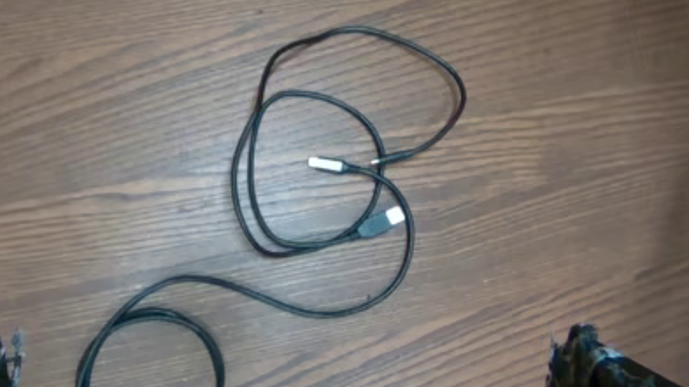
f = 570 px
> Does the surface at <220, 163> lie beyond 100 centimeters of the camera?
No.
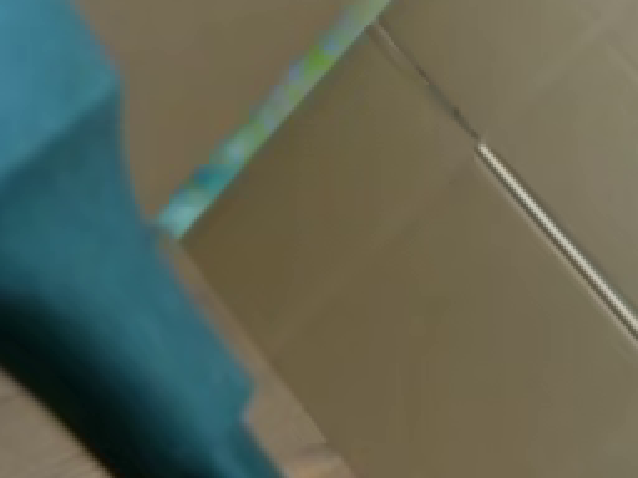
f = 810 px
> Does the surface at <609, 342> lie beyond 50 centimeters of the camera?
Yes.
